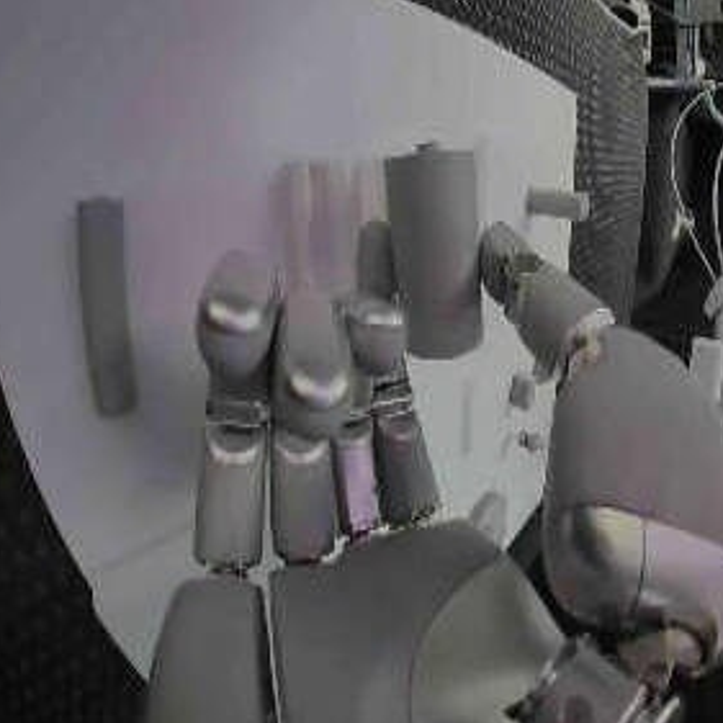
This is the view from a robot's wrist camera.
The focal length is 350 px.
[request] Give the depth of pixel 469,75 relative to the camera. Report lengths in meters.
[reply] I'd say 0.160 m.
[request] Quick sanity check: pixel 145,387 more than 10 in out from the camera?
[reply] no
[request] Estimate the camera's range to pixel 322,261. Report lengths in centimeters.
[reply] Close to 14.0 cm.
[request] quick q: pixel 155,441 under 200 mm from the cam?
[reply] yes
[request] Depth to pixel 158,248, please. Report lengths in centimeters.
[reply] Depth: 10.7 cm.
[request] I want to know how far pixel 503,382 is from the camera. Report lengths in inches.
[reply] Somewhere near 9.9 in.
